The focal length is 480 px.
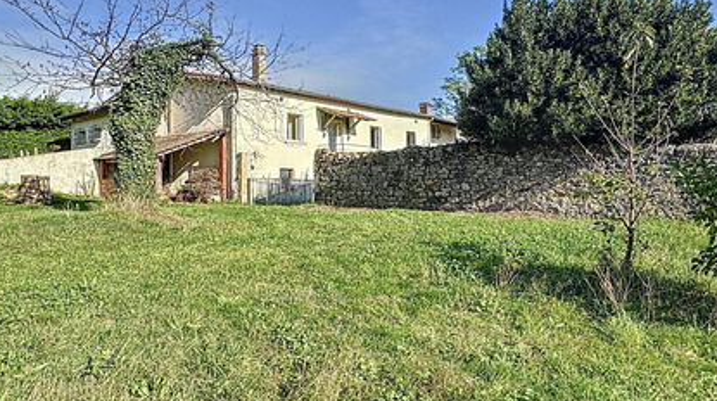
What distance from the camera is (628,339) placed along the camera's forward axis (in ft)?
11.9

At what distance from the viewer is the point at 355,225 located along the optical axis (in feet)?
31.1

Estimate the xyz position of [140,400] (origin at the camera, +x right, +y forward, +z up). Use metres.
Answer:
(-1.19, 2.53, -1.07)

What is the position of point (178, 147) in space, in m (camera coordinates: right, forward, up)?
(-6.71, 17.03, 1.98)

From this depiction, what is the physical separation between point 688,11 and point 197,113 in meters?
16.9

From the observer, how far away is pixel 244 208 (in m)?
13.8

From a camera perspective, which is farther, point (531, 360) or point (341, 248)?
point (341, 248)

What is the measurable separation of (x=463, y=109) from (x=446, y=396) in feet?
45.5

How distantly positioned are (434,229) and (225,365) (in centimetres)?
639

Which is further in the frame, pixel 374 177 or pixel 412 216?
pixel 374 177

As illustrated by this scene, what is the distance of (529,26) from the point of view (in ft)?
45.9

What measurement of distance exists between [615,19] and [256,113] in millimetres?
12581

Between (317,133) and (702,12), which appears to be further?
(317,133)

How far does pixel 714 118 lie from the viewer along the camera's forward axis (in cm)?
1333

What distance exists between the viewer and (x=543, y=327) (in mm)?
3916

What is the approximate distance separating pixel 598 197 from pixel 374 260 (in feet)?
8.77

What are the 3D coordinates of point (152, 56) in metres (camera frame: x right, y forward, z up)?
(-4.83, 10.60, 3.38)

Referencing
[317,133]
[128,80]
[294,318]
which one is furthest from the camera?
[317,133]

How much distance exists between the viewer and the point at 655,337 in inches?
147

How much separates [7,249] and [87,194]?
13756mm

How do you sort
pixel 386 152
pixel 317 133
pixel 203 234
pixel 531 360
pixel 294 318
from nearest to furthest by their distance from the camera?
pixel 531 360 → pixel 294 318 → pixel 203 234 → pixel 386 152 → pixel 317 133

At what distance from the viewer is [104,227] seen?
847 cm

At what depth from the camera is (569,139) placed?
13852 mm
